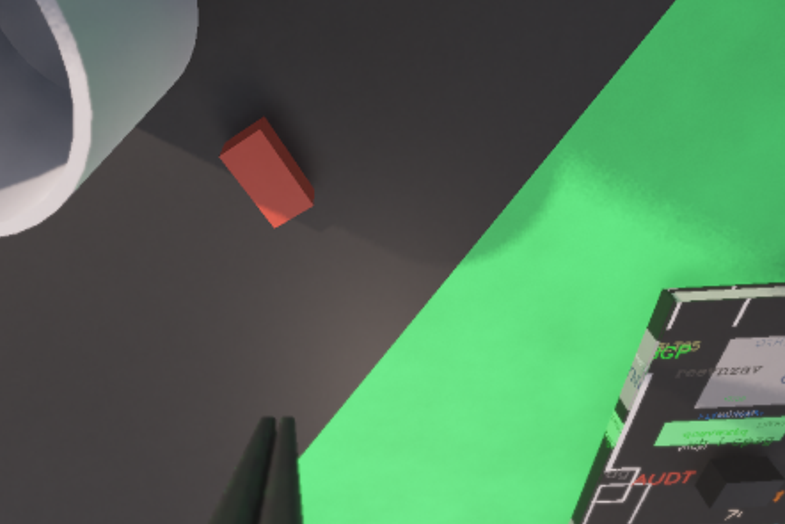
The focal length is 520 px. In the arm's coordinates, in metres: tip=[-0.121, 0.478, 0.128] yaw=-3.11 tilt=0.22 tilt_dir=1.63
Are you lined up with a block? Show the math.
Block: pixel (269, 173)
Spot straight below the gripper: (300, 208)
Gap right in the picture ≈ -0.011 m
Gap up in the picture ≈ 0.014 m
Picture right, in the arm's axes = (cos(yaw), sin(yaw)) = (cos(-3.11), sin(-3.11)) = (-1.000, -0.032)
Picture up, in the arm's axes = (-sin(yaw), cos(yaw)) = (0.032, -1.000)
Move = gap right × picture right + gap up × picture up = -0.011 × (-1.000, -0.032) + 0.014 × (0.032, -1.000) = (0.011, -0.014) m
Goal = tip + move = (-0.121, 0.478) + (0.011, -0.014) = (-0.110, 0.464) m
Length of the move = √(0.011² + (-0.014)²) = 0.018 m
Lined up (within 0.02 m)? 0.018 < 0.02, so yes
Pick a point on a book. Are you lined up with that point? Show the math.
Book: pixel (741, 398)
Spot straight below the gripper: (300, 208)
Gap right in the picture ≈ 0.227 m
Gap up in the picture ≈ -0.111 m
Picture right, in the arm's axes = (cos(yaw), sin(yaw)) = (cos(-3.11), sin(-3.11)) = (-1.000, -0.032)
Picture up, in the arm's axes = (-sin(yaw), cos(yaw)) = (0.032, -1.000)
Move = gap right × picture right + gap up × picture up = 0.227 × (-1.000, -0.032) + (-0.111) × (0.032, -1.000) = (-0.231, 0.104) m
Goal = tip + move = (-0.121, 0.478) + (-0.231, 0.104) = (-0.352, 0.582) m
Length of the move = √((-0.231)² + 0.104²) = 0.253 m
Lined up (within 0.02 m)? 0.253 ≥ 0.02, so no
